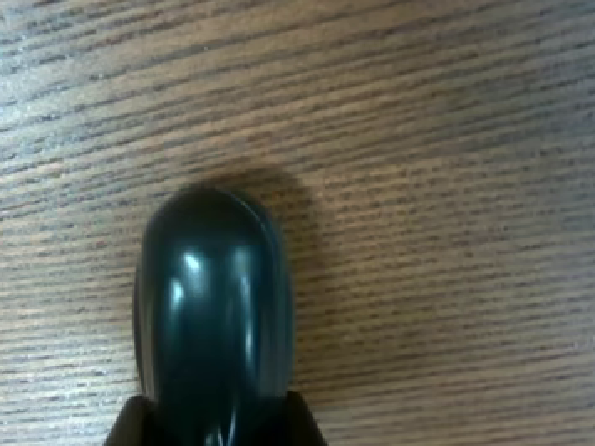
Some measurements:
> Need depth of the surface at (351, 32) from the camera. Measure in inches.
3.2
> I'm wondering how far the surface at (428, 359) is from the surface at (274, 327). Measure in inches.
1.5
> Camera-to-surface at (29, 341) range (inches)?
3.6
> Can you measure the surface at (351, 32) to the surface at (384, 232) (inches)?
1.3
> Can you tell how far the surface at (396, 233) is from the camera (inches)?
3.6
> The surface at (29, 341) from the surface at (396, 233), distance (inches)?
2.6
> Identify the one closer to the camera: the surface at (428, 359) or the surface at (274, 327).
surface at (274, 327)
> does the surface at (265, 409) exceed 7 in in distance from the camera
No.
